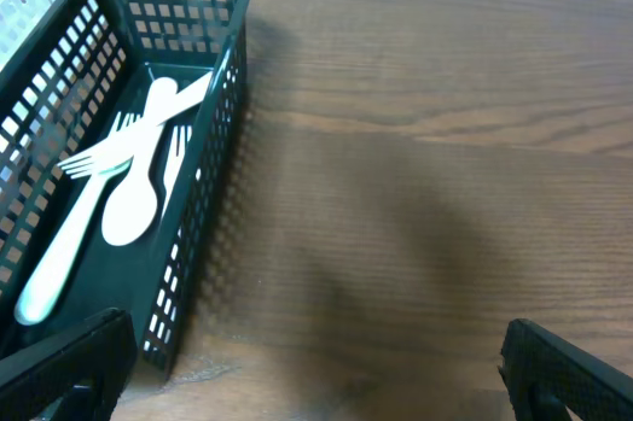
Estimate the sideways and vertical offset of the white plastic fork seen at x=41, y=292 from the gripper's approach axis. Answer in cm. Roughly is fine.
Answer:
left: 16, down: 7
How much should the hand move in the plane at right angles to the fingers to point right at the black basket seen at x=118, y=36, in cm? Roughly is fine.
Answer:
left: 16, up: 6
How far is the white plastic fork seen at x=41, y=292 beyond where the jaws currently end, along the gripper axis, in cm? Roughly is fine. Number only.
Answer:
11
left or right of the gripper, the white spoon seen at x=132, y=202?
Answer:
left
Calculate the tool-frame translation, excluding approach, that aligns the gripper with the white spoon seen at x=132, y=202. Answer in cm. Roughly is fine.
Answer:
left: 12, down: 4
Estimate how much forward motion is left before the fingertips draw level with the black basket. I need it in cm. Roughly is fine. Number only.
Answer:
28
